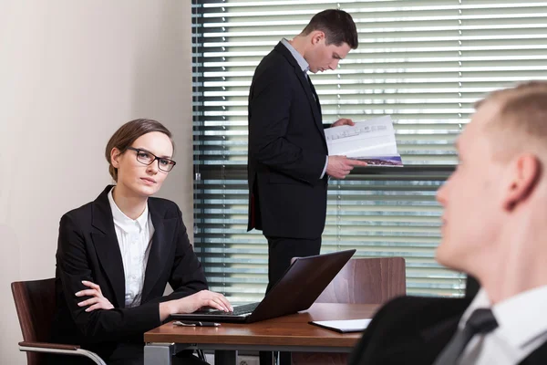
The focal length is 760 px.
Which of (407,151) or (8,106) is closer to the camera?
(8,106)

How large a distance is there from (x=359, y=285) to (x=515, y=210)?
7.00 ft

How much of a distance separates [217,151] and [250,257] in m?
0.67

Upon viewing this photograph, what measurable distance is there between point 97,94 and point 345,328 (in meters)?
2.20

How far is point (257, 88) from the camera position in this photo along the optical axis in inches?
138

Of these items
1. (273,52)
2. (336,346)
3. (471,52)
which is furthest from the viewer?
(471,52)

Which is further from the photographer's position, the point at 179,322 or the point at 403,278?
the point at 403,278

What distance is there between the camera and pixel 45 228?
3.40 meters

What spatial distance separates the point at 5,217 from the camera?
3.14 metres

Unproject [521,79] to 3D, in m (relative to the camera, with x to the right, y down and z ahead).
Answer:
(1.38, -0.57, 4.25)

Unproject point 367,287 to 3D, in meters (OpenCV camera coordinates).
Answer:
(0.37, 0.41, 2.97)

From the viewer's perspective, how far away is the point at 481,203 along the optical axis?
886 millimetres

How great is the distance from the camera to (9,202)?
3.16m

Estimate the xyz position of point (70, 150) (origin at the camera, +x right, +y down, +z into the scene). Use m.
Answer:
(-0.95, -0.15, 3.55)

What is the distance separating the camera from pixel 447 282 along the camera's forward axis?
14.0ft

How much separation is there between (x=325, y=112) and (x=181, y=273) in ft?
5.95

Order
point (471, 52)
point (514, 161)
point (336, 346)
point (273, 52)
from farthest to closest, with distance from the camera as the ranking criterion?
point (471, 52) → point (273, 52) → point (336, 346) → point (514, 161)

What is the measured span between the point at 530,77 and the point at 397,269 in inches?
70.0

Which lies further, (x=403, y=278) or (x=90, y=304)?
(x=403, y=278)

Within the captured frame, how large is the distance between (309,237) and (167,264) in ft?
2.91

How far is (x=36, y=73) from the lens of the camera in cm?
331

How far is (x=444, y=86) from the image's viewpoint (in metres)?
4.29

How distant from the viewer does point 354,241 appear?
14.4 feet
